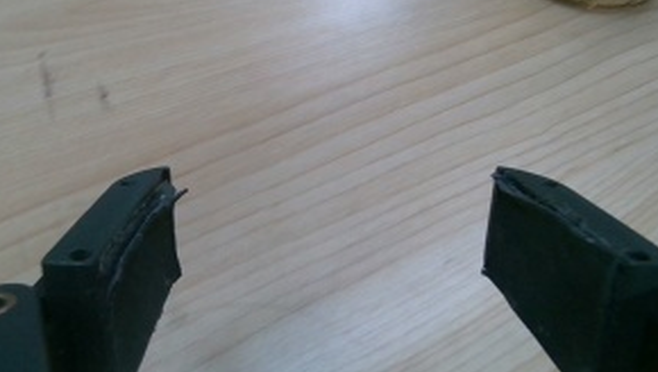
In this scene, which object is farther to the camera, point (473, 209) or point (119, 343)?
point (473, 209)

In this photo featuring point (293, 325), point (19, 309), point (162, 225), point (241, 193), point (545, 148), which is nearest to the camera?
point (19, 309)

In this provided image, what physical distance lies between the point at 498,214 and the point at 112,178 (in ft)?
0.436

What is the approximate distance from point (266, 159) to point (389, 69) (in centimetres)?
7.1

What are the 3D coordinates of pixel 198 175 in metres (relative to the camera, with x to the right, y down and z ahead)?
(-0.048, -0.004, 0.175)

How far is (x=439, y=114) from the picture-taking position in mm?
200

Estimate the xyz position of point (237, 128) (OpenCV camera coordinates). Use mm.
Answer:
(-36, -23, 189)

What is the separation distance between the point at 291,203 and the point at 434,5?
131mm

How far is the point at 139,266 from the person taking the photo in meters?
0.079

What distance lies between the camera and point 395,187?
0.179 metres

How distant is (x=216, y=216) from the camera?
167 millimetres

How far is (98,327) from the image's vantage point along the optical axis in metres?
0.067

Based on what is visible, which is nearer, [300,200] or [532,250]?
[532,250]

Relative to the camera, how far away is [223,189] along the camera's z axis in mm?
173

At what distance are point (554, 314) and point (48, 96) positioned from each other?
0.640 ft

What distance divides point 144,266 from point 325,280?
0.083m

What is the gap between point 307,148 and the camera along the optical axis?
186 mm

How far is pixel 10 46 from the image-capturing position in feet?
0.679

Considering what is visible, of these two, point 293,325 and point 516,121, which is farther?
point 516,121

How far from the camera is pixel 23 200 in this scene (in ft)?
0.538

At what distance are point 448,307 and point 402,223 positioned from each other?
0.031m

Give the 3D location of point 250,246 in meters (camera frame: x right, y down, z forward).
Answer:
(-0.026, 0.020, 0.161)

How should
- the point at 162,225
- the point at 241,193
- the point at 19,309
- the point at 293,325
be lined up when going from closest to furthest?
the point at 19,309 < the point at 162,225 < the point at 293,325 < the point at 241,193
